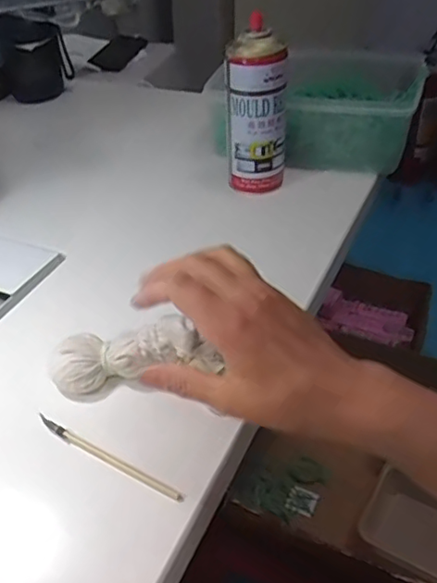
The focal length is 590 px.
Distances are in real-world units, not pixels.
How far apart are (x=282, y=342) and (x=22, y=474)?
1.524 feet

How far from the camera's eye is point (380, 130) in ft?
2.223

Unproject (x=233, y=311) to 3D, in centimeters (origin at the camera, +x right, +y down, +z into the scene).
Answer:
(0.8, 1.1, 32.7)

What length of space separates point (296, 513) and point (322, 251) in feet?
1.150

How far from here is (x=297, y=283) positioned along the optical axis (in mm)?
878

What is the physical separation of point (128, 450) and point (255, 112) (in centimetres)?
40.7

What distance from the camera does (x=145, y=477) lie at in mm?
396

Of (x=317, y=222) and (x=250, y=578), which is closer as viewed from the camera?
(x=250, y=578)

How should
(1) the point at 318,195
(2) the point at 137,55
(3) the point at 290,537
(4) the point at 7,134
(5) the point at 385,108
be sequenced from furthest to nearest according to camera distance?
1. (2) the point at 137,55
2. (4) the point at 7,134
3. (1) the point at 318,195
4. (5) the point at 385,108
5. (3) the point at 290,537

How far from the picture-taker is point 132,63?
123.2 cm

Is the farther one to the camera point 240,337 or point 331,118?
point 331,118

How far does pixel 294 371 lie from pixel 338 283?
1.241m

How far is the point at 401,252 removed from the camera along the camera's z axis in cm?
179.7

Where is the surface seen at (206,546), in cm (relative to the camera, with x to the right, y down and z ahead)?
(-1.6, 31.1, 71.9)

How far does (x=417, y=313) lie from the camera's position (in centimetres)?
153.1

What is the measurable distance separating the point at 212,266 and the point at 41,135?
59.1 cm

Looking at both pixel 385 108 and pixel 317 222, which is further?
pixel 317 222

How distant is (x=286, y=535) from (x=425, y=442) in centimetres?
28.9

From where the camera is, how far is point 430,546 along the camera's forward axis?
1.915ft

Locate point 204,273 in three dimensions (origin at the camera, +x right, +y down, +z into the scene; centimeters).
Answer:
(-0.9, -1.1, 35.5)

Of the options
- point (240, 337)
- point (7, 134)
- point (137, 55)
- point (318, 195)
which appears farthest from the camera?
point (137, 55)

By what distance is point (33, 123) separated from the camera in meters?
0.876

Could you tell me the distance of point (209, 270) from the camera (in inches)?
14.04
